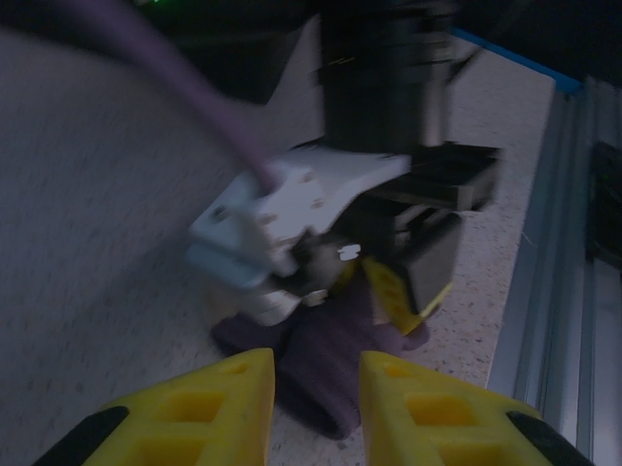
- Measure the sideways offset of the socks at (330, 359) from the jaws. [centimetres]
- Right: 0.7 cm.
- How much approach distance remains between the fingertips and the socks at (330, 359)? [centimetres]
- 6.1 cm.
